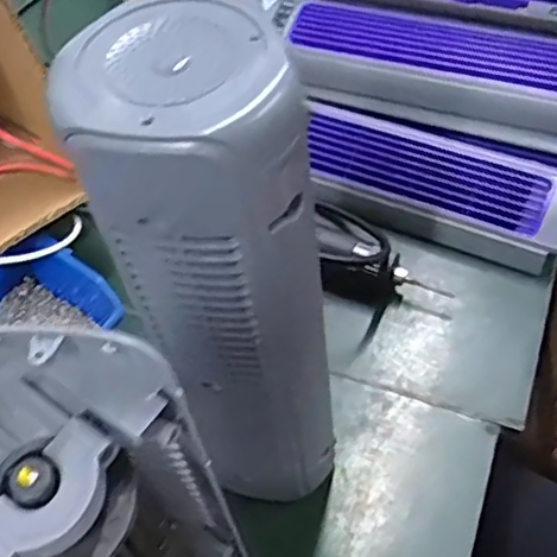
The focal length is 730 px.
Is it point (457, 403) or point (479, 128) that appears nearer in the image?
point (457, 403)

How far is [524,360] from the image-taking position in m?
0.502

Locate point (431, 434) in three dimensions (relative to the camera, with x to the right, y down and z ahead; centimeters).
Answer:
(9.9, 10.1, 48.0)

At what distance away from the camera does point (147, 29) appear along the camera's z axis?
23.6 cm

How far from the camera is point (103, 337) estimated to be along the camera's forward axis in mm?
172

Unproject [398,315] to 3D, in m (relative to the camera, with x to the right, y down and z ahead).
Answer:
(0.088, 0.027, 0.539)

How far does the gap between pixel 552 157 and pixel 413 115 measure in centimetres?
11.2

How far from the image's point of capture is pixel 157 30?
23.6 centimetres

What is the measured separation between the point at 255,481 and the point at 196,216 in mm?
245

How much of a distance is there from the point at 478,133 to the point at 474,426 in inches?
9.48

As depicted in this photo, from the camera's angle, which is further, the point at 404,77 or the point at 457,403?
the point at 404,77

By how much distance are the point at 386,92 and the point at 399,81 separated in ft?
0.049

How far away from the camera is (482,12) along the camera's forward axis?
0.584m

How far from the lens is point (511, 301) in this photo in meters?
0.532

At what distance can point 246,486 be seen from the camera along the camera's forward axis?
0.444m

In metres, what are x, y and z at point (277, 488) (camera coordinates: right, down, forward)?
(-0.001, 0.125, 0.438)

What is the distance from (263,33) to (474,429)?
32.9 centimetres

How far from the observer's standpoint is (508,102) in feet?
1.835

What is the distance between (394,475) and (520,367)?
0.116 m

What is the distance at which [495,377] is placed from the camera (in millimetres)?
500
